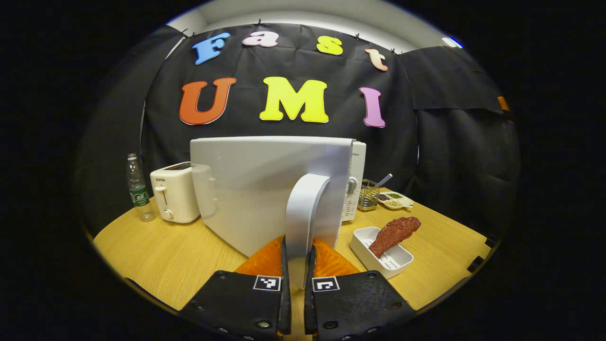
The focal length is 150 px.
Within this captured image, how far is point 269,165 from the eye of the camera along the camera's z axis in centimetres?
13.3

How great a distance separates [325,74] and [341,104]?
248 millimetres

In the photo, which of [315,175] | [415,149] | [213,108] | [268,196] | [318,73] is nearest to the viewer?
[315,175]

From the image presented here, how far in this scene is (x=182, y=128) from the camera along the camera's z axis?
58.0 cm

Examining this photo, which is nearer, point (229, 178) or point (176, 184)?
point (229, 178)

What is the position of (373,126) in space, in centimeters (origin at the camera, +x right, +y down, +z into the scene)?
(45.1, -32.5, 82.8)

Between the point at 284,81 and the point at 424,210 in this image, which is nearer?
the point at 424,210

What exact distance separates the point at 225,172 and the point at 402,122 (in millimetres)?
1159

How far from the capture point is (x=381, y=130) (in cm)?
84.5

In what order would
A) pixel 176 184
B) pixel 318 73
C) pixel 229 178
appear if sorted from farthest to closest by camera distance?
pixel 318 73 → pixel 176 184 → pixel 229 178

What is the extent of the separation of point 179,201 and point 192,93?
699 mm

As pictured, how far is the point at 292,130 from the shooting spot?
0.739 metres

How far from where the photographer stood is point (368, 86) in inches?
30.70

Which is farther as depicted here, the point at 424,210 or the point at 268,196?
the point at 424,210

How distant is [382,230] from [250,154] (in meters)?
0.301

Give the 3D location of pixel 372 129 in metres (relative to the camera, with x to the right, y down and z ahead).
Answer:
(0.447, -0.308, 0.832)

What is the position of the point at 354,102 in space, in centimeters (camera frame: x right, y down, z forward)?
(32.2, -48.0, 78.2)

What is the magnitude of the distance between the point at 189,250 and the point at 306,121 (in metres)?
0.770

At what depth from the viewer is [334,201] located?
11.7cm

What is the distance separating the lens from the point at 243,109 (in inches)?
25.87

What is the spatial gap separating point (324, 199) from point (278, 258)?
0.211 feet

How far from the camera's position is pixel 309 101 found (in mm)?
731

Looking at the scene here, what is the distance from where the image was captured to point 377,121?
81.7cm
